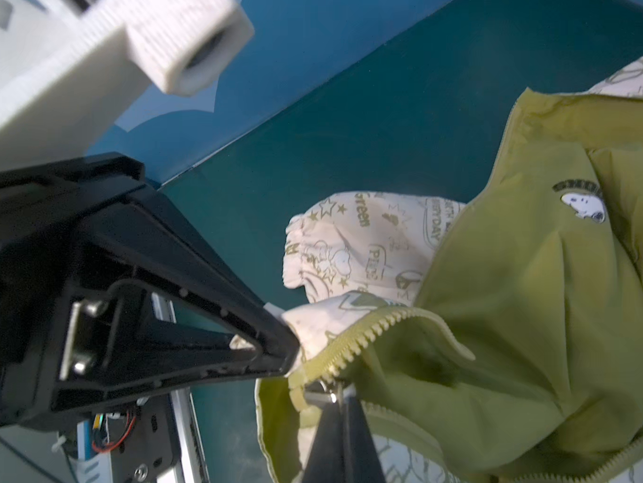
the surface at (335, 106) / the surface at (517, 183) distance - 28.1 cm
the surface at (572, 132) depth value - 32.4 cm
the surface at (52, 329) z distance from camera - 9.0 cm
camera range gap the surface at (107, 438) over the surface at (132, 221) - 26.9 cm
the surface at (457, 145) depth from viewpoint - 38.7 cm
